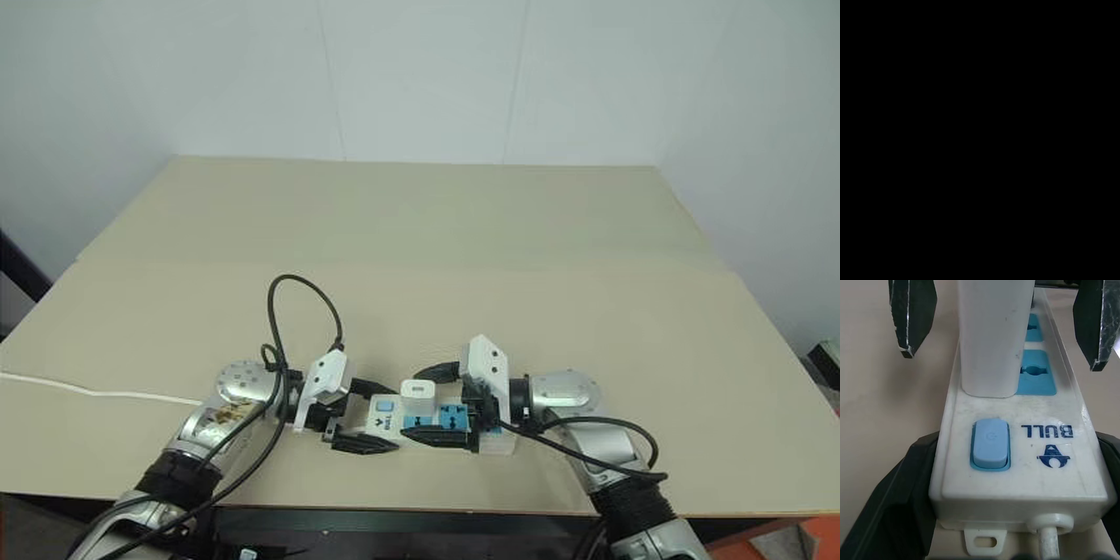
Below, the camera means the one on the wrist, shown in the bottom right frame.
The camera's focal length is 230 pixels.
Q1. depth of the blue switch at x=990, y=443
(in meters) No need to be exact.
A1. 0.08 m

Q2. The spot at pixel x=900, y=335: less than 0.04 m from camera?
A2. Nope

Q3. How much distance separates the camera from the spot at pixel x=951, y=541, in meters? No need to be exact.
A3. 0.08 m

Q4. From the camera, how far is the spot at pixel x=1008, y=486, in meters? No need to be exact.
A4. 0.07 m

